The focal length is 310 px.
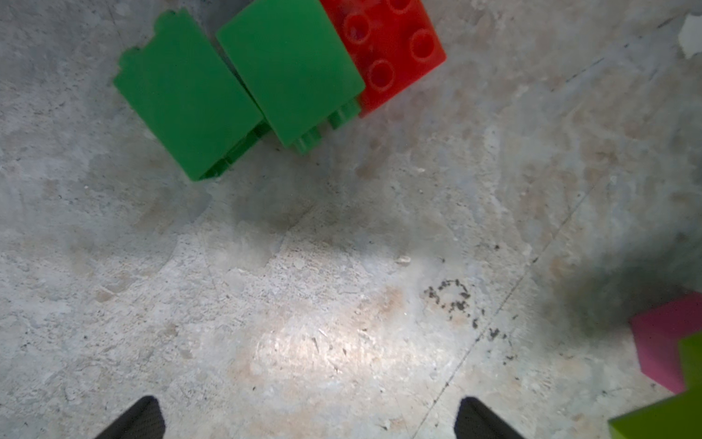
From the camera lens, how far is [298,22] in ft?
0.313

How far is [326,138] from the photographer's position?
0.436 ft

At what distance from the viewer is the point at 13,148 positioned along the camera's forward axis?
0.375ft

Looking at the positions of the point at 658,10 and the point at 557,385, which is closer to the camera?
the point at 658,10

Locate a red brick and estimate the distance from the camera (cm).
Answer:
(378, 28), 11.1 cm

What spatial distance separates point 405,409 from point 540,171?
0.122 m

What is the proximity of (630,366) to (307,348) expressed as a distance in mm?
160

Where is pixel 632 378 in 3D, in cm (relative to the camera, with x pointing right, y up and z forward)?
(13.8, -7.4, 17.4)

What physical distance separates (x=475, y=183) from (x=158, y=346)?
0.534 ft

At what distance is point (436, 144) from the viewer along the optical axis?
14.0 centimetres

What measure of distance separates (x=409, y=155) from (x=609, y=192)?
9.0cm

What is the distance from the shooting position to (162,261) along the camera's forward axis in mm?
131

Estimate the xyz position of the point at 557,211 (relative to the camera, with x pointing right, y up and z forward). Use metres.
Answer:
(0.090, 0.003, 0.153)

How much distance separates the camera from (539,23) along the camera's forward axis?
13.8 cm

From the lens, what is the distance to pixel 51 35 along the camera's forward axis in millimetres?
111

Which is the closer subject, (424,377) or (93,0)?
(93,0)

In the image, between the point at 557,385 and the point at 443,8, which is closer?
the point at 443,8

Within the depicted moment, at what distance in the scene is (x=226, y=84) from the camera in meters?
0.095
